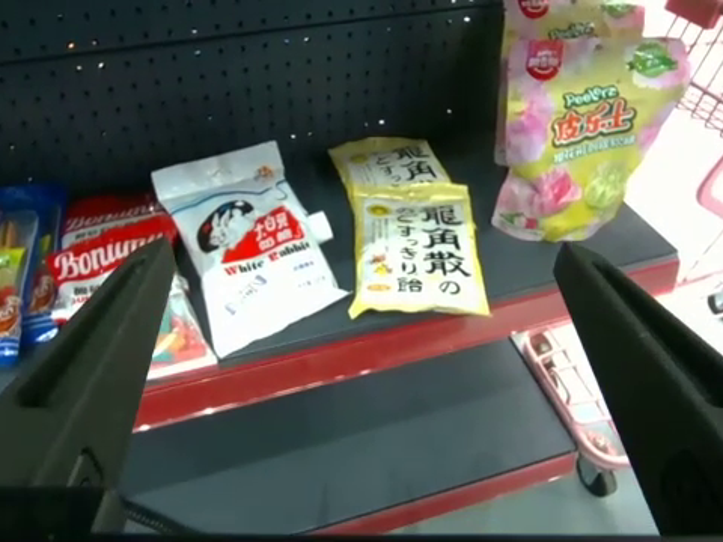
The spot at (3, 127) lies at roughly 49.8cm from the camera.
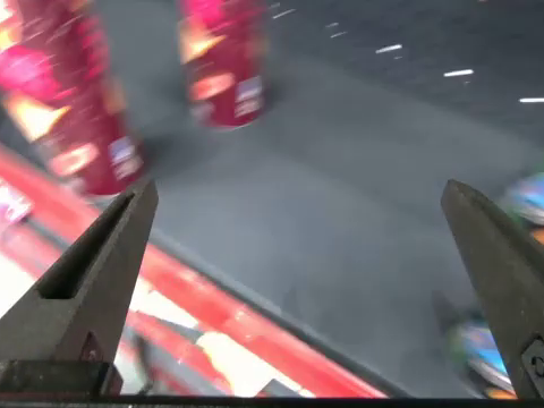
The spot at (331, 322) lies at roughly 25.3cm from the camera.
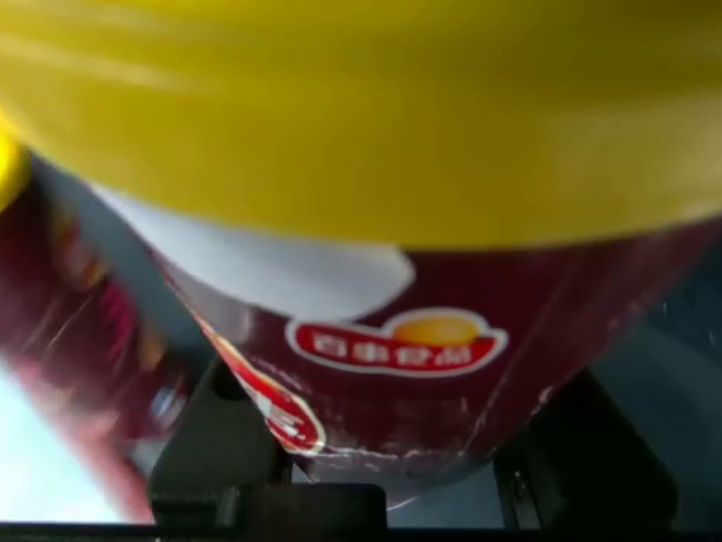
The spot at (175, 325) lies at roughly 33.3cm from the camera.
